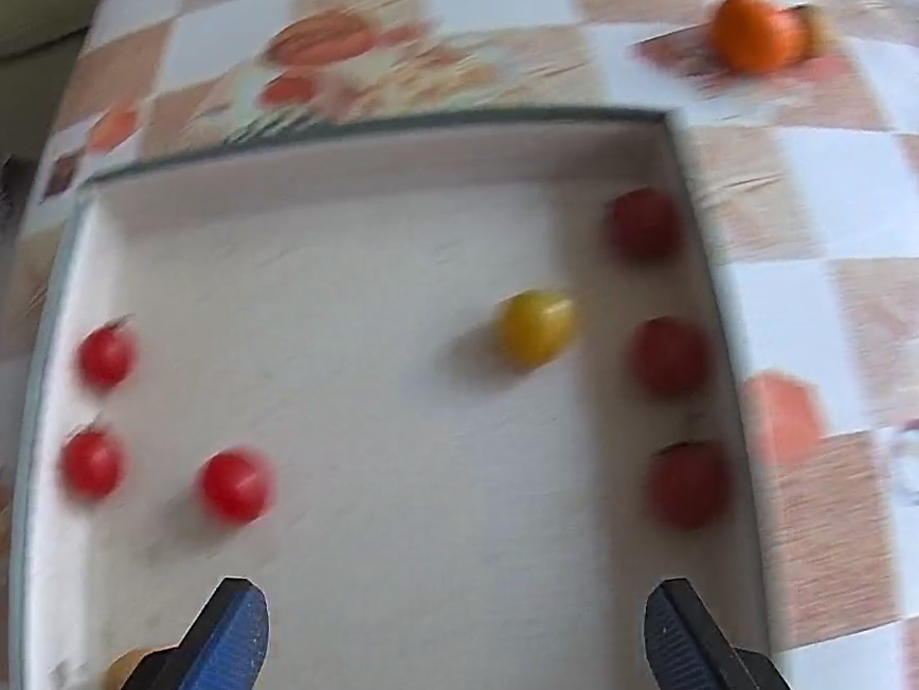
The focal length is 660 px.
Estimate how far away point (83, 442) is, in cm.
18.6
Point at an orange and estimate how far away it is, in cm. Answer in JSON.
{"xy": [757, 39], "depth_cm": 21.0}
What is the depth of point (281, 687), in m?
0.175
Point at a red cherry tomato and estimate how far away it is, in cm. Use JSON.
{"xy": [234, 484], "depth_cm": 17.7}
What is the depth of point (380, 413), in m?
0.198
